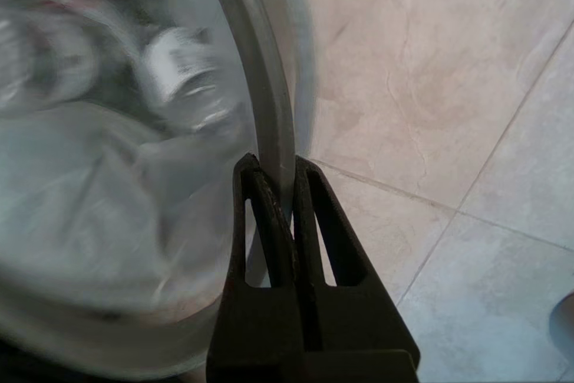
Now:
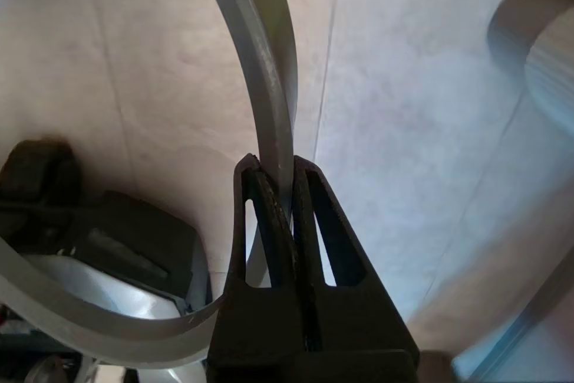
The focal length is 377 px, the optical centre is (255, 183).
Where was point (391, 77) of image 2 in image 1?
[456, 322]
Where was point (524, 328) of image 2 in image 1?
out of view
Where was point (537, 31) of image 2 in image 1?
out of view
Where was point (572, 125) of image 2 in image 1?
out of view
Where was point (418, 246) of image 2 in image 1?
out of view
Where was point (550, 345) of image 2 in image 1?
out of view
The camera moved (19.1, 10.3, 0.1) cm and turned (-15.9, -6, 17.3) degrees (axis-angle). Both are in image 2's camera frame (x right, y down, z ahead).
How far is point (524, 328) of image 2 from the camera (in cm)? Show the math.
Match in image 1: out of view, so can't triangulate
Estimated depth ~ 90.1 cm
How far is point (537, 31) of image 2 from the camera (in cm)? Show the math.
Match in image 1: out of view, so can't triangulate
Estimated depth ~ 41.3 cm
